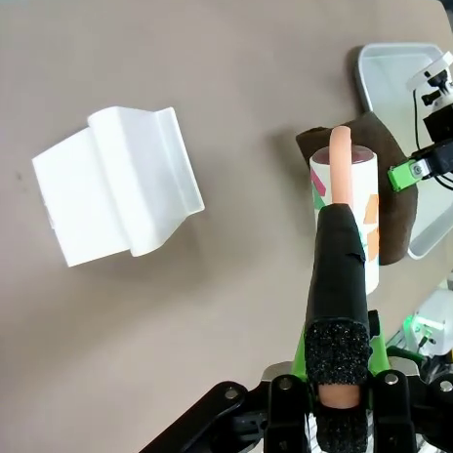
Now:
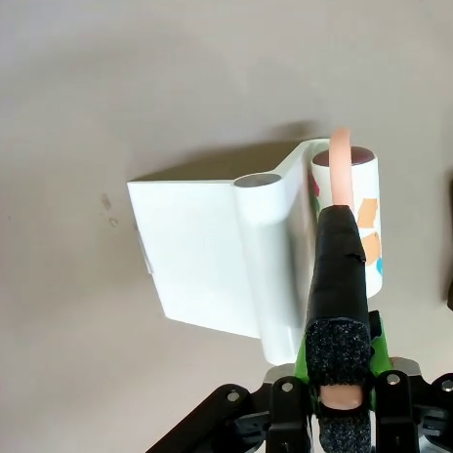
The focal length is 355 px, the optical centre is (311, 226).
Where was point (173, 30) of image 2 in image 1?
[54, 55]
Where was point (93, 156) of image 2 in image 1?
[8, 144]
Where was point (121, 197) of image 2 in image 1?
[28, 171]
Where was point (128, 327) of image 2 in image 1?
[41, 280]
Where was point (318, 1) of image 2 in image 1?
[148, 20]
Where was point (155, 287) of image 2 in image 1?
[58, 240]
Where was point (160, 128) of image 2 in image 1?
[50, 119]
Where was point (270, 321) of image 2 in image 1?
[126, 212]
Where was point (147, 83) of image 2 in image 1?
[40, 91]
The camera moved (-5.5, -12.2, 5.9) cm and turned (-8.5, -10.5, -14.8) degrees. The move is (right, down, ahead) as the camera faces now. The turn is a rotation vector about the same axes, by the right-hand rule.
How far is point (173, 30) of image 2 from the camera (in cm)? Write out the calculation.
Same point in image 1: (54, 55)
Lens distortion: too large to triangulate
Depth by eye ≈ 18.3 cm
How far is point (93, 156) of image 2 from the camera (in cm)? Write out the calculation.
Same point in image 1: (8, 144)
Lens distortion: too large to triangulate
Depth by eye ≈ 18.6 cm
